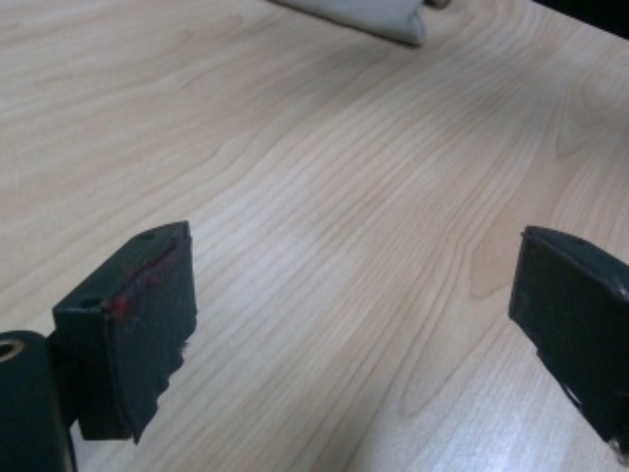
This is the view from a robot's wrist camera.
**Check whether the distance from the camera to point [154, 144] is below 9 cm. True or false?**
False.

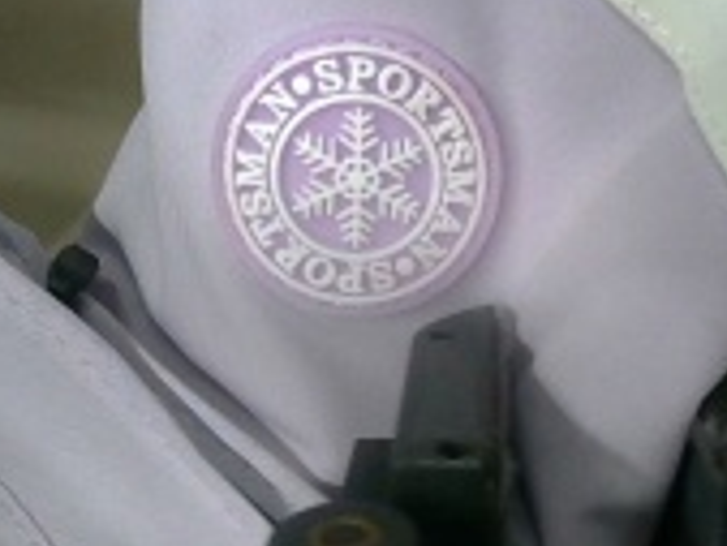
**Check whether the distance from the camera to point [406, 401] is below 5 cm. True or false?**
False.

